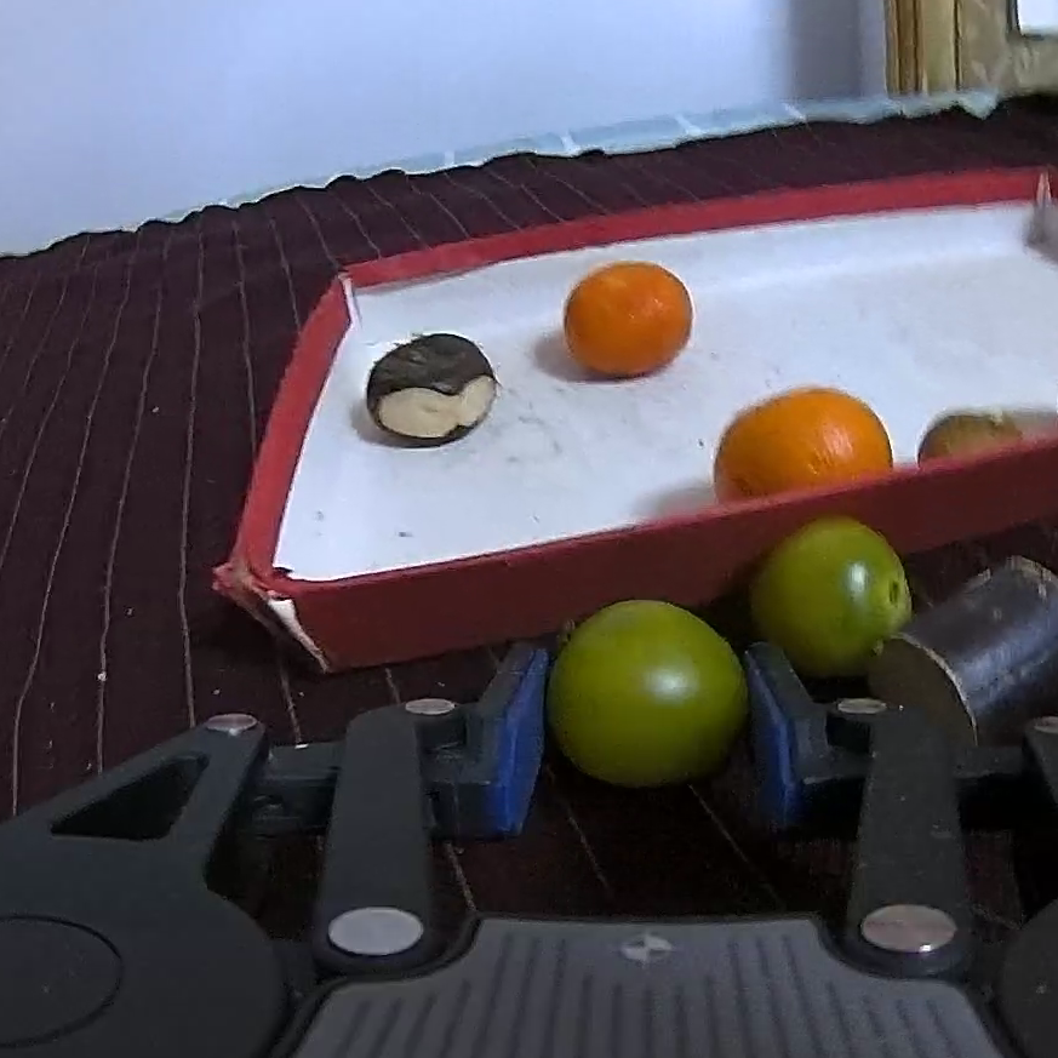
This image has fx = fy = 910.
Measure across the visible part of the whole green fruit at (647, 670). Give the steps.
True span ≈ 3.0 cm
Edges: (647, 601), (647, 788)
Span in pixels = 788 - 601 = 187 px
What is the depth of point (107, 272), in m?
0.51
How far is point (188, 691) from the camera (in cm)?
19.5
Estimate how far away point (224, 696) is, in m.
0.19
